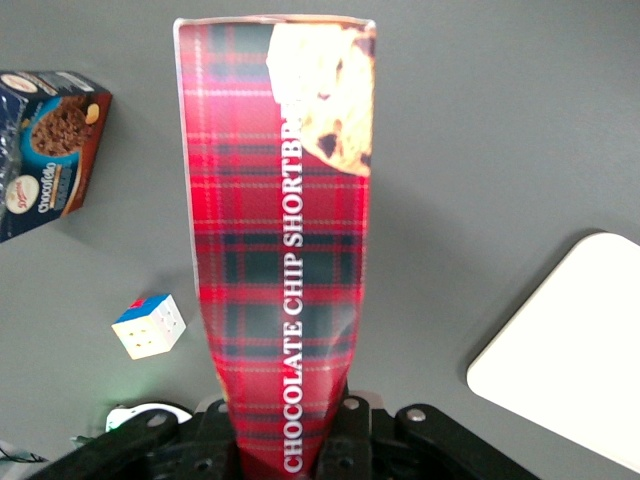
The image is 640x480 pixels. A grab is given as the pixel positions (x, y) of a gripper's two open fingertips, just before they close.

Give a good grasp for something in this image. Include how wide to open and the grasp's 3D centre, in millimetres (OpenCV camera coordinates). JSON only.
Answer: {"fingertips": [[122, 305], [182, 339]], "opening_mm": 89, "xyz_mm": [-225, 103, 511]}

